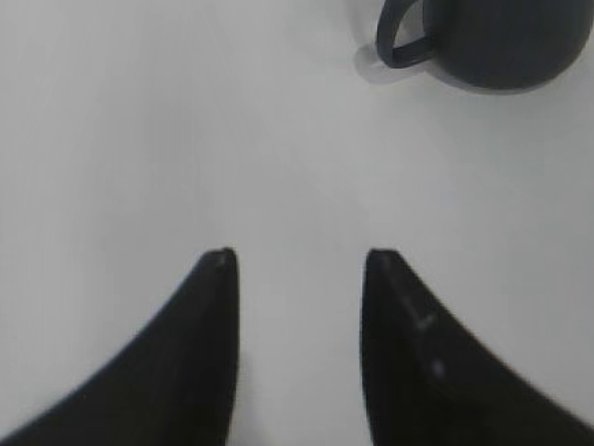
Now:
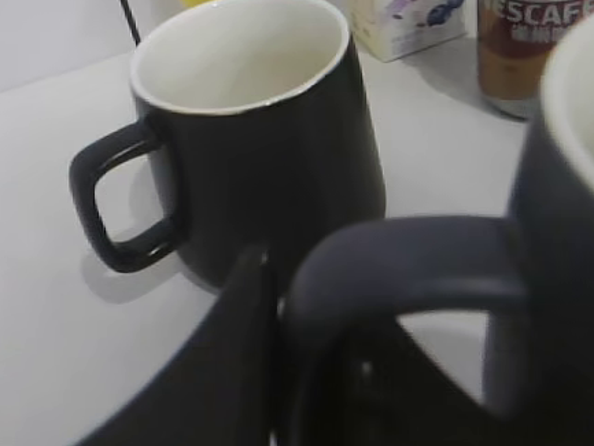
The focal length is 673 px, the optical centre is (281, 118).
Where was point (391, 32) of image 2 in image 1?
out of view
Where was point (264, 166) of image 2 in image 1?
out of view
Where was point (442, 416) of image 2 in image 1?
on the gripper
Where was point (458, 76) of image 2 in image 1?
out of view
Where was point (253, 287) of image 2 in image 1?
on the gripper
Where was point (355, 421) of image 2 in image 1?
on the gripper
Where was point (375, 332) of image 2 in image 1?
on the gripper
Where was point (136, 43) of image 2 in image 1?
out of view
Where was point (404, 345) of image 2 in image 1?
on the gripper
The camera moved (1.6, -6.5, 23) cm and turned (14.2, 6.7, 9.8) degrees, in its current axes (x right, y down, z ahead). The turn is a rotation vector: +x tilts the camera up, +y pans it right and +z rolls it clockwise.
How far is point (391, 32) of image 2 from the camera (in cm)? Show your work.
Same point in image 1: out of view, so can't triangulate
Depth by eye: about 36.7 cm
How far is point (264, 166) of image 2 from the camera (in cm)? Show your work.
Same point in image 1: out of view, so can't triangulate
Depth by eye: about 21.8 cm
